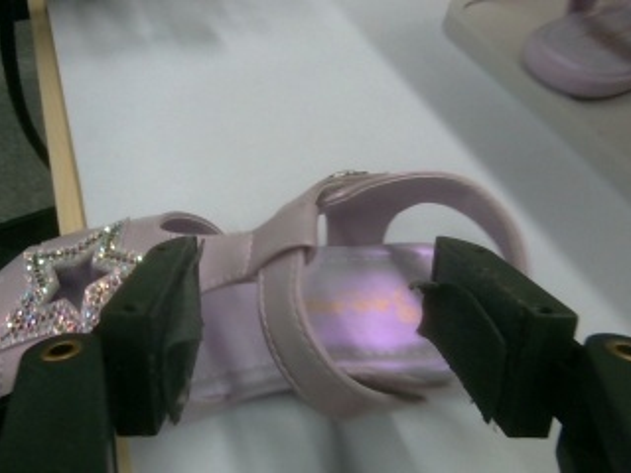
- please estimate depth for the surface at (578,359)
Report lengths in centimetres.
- 7.0 cm
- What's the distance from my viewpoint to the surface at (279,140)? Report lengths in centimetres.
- 21.6 cm
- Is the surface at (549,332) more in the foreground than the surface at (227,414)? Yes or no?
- yes
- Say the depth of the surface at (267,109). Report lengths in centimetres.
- 22.9 cm
